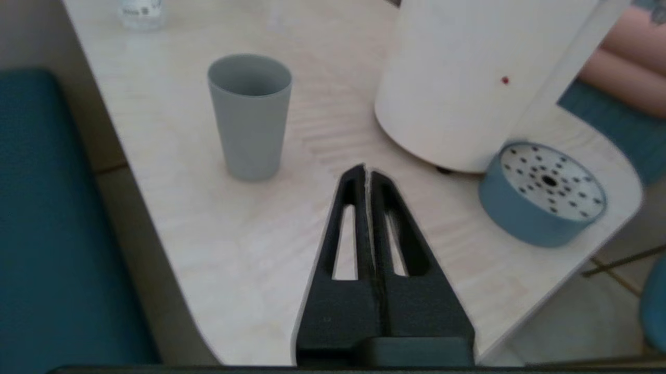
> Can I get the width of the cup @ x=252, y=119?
about 2.7 inches
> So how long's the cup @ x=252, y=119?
about 5.1 inches
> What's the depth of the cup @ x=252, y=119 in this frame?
about 12.2 inches
